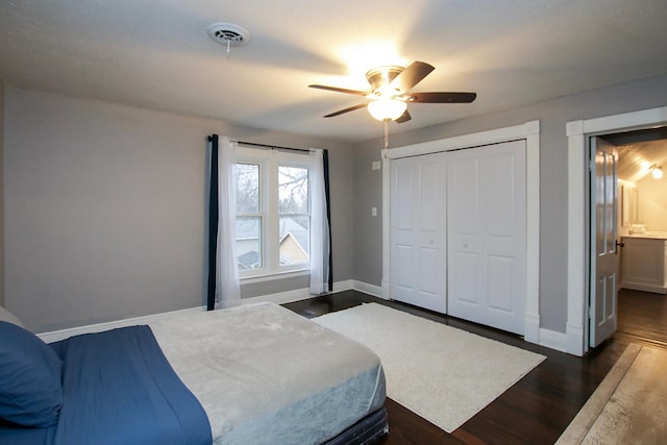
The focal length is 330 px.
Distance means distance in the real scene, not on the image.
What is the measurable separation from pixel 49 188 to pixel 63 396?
2.60 metres

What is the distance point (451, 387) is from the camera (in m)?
2.51

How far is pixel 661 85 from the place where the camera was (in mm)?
2629

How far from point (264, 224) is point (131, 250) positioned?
162cm

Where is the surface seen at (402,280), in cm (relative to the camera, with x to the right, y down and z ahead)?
(100, 84, 475)

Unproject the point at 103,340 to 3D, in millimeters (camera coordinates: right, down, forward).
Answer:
(-1409, 722, 2029)

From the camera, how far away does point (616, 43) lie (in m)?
2.13

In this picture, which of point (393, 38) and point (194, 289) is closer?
point (393, 38)

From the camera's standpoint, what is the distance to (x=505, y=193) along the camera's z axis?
3.59 m

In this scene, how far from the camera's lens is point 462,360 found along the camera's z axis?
294 centimetres

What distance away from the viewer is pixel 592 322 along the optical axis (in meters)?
3.13

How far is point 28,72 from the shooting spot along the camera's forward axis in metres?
2.63

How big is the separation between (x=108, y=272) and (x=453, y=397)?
3.47m

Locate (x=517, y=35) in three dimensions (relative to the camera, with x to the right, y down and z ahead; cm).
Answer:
(113, -115, 203)

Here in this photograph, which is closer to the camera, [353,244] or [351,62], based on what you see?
[351,62]

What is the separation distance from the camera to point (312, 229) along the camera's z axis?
4961 mm

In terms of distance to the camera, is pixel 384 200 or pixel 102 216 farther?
pixel 384 200

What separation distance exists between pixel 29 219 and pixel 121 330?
1.81 m

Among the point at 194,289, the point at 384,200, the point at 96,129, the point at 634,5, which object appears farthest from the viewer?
the point at 384,200

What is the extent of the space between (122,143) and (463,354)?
4.03m

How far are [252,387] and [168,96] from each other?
9.35 feet

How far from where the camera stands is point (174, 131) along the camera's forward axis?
3816 mm

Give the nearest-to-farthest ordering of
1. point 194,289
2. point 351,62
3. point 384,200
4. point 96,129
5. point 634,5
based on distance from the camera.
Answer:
point 634,5 < point 351,62 < point 96,129 < point 194,289 < point 384,200
